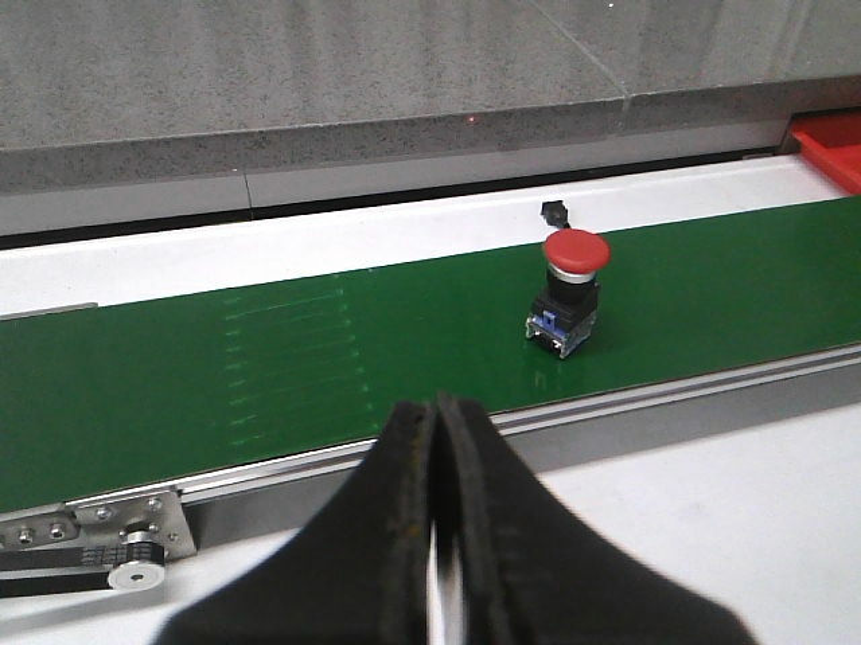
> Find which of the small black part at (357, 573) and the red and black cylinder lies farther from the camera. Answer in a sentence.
The red and black cylinder is deeper.
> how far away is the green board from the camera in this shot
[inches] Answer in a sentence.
It's roughly 15.2 inches from the lens.
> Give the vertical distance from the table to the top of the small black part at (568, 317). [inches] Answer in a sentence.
Its top is 4.6 inches up.
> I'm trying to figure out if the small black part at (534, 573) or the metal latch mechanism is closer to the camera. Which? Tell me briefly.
The small black part.
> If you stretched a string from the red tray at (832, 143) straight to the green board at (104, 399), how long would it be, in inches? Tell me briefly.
Roughly 30.2 inches in a straight line.
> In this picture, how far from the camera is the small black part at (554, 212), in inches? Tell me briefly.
Roughly 25.6 inches from the viewpoint.
